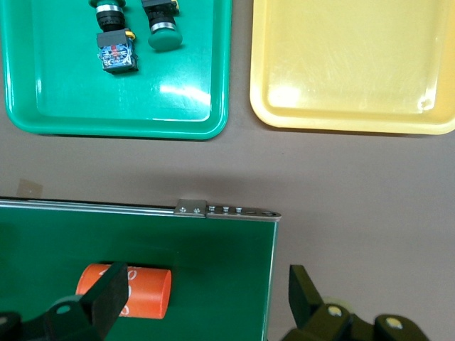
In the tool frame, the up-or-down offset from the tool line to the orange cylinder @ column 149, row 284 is 6.5 cm down.
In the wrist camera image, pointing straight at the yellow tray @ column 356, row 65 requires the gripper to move up.
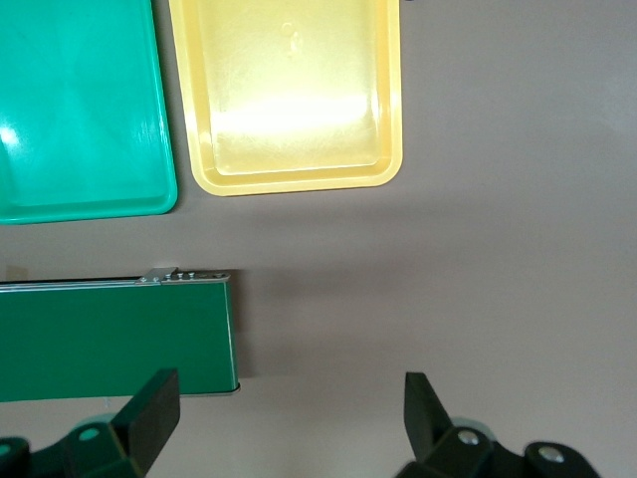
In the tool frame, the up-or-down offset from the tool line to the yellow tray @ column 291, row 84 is 21.9 cm up.
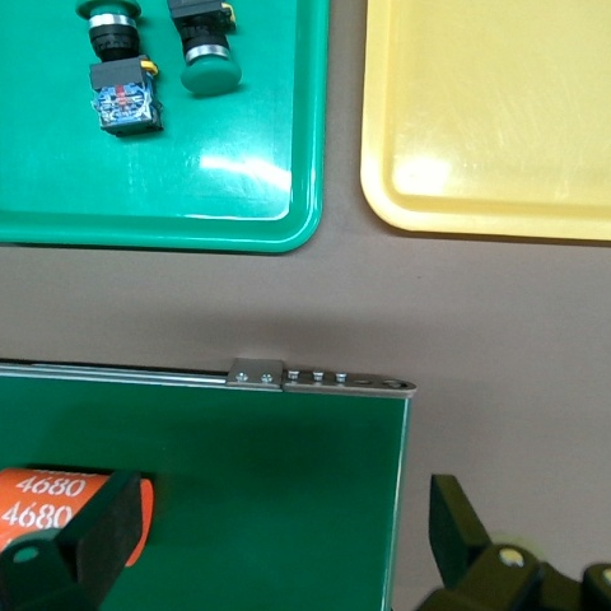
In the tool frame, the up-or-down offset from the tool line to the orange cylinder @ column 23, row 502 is 6.3 cm down.
